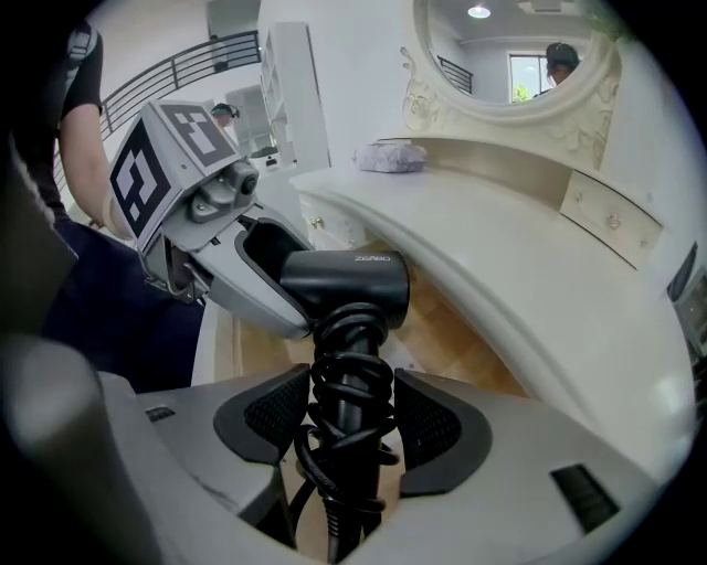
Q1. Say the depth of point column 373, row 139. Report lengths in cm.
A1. about 60.4 centimetres

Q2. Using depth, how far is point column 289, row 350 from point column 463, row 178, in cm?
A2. about 44.9 centimetres

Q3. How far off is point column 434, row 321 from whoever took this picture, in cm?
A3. about 21.6 centimetres

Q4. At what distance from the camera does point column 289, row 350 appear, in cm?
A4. about 20.8 centimetres

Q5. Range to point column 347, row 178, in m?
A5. about 0.336 metres

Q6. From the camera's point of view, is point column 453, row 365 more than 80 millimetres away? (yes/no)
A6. yes

